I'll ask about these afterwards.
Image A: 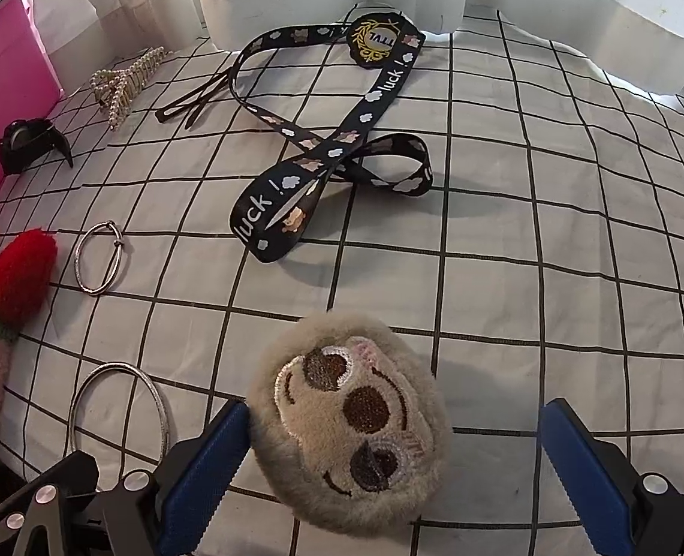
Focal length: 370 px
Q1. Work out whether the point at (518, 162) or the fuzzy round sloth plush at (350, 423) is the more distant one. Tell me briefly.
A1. The more distant is the point at (518, 162).

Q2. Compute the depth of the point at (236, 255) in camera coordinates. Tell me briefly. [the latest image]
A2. Roughly 17.9 centimetres.

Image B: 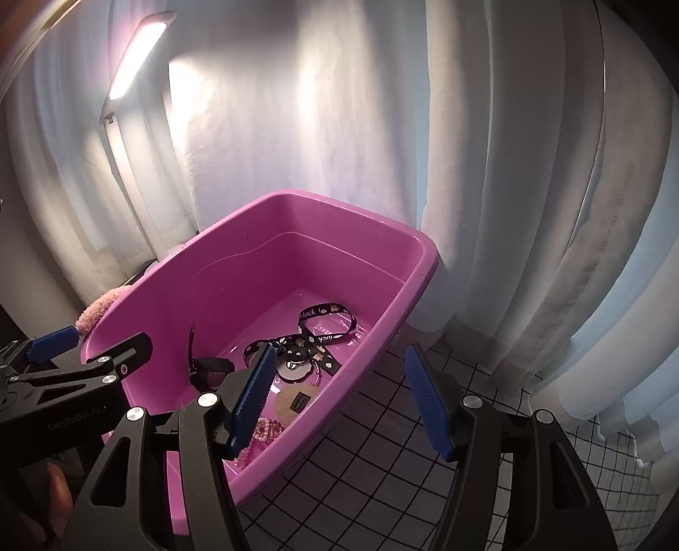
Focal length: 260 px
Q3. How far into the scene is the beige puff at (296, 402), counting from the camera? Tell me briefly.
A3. I'd estimate 28.8 centimetres.

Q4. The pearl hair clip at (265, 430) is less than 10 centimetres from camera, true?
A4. No.

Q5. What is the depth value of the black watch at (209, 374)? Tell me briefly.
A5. Approximately 30.5 centimetres.

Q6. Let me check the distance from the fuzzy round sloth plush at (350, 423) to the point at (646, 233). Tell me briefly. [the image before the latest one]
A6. 19.1 centimetres

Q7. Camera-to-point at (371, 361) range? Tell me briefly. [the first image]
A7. Close to 11.0 centimetres.

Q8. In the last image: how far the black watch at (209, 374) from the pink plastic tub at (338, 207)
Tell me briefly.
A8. 27.6 centimetres or so.

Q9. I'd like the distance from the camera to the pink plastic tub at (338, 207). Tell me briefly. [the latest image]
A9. 31.1 centimetres or so.

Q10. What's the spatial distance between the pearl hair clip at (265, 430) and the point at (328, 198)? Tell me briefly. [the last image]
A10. The distance is about 30.7 centimetres.

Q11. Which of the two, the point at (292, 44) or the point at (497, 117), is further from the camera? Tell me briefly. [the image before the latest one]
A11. The more distant is the point at (292, 44).

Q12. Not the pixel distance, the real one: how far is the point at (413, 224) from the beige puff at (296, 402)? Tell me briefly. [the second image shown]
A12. About 24.6 centimetres.

